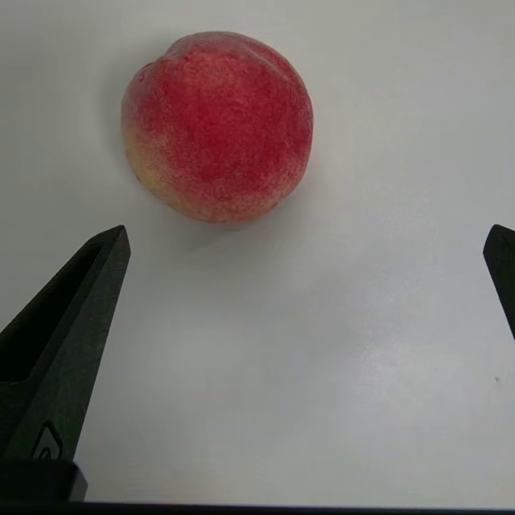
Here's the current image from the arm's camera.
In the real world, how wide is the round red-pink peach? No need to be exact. 70 millimeters
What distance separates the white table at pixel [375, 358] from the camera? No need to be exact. 239 millimeters
